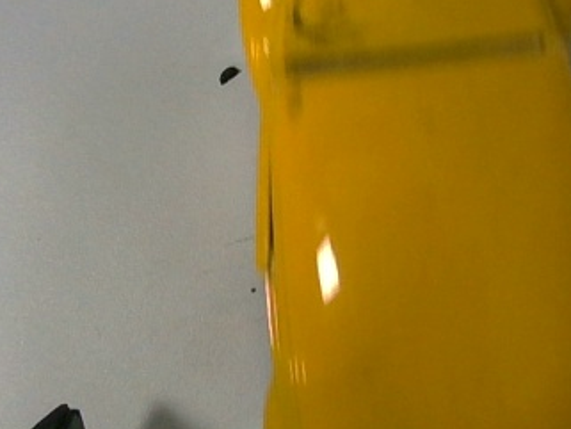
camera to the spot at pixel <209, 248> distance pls It's roughly 10.8 centimetres from the lens.
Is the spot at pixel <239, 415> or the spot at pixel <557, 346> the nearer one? The spot at pixel <557, 346> is closer.
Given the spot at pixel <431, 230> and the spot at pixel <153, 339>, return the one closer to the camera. The spot at pixel <431, 230> is in front.
